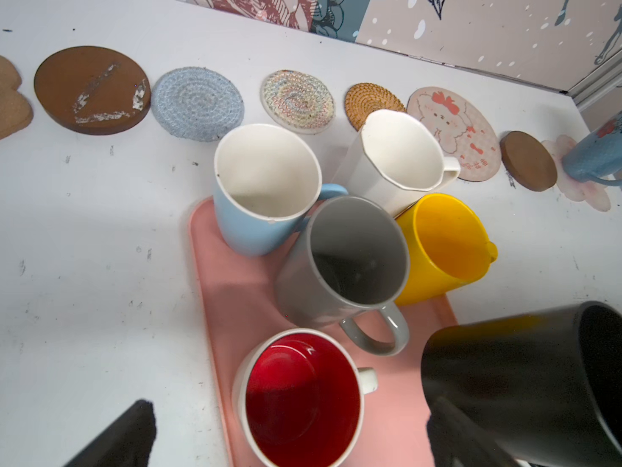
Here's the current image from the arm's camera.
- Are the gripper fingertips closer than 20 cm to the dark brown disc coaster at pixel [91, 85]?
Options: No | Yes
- No
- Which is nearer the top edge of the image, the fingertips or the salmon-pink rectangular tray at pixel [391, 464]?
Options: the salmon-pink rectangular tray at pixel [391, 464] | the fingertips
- the fingertips
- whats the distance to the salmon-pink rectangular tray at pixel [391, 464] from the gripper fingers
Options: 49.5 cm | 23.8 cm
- 23.8 cm
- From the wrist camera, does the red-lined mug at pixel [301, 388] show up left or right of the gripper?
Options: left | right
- right
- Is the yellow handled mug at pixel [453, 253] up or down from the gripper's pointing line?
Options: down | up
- down
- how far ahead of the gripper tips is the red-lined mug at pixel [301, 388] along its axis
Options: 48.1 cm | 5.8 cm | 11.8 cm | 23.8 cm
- 11.8 cm
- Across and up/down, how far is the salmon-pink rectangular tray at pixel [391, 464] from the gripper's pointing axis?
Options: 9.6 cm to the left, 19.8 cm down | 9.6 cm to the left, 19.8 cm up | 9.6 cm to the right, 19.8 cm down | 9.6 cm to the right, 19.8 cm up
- 9.6 cm to the right, 19.8 cm down
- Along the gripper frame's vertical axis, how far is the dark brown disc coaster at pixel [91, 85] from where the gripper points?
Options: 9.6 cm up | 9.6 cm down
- 9.6 cm up
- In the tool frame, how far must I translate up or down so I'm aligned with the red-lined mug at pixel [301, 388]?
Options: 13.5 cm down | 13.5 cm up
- 13.5 cm down
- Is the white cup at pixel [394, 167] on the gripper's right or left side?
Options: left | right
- right
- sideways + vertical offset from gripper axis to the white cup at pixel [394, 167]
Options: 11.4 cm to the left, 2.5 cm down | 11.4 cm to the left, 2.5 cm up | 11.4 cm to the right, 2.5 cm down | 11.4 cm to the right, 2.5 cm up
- 11.4 cm to the right, 2.5 cm up
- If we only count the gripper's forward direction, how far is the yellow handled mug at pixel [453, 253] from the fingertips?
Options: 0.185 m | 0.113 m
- 0.185 m
